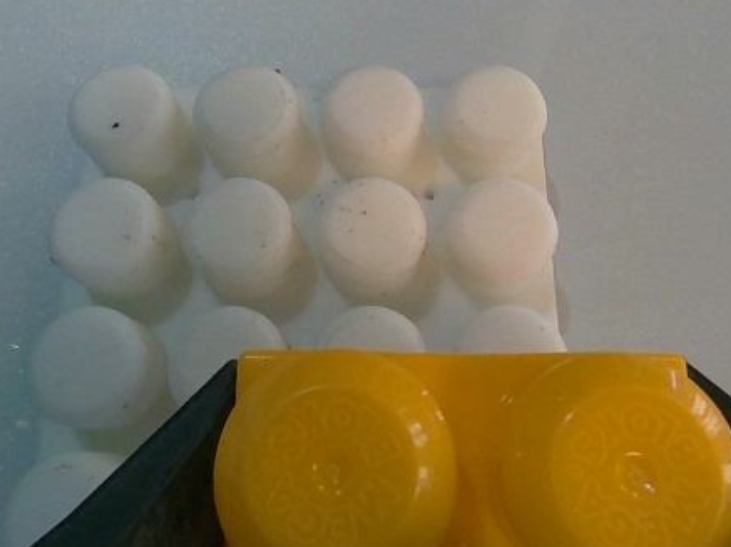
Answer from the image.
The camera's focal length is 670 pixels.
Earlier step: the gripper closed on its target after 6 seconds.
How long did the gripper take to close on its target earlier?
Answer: 6 seconds
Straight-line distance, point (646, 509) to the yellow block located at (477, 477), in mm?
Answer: 20
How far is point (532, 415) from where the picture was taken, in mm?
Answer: 73
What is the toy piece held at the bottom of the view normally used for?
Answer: Building things by stacking
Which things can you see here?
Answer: Yellow block, white block, dark gripper fingers, pale surface
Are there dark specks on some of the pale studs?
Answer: Yes, a few
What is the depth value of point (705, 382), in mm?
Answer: 87
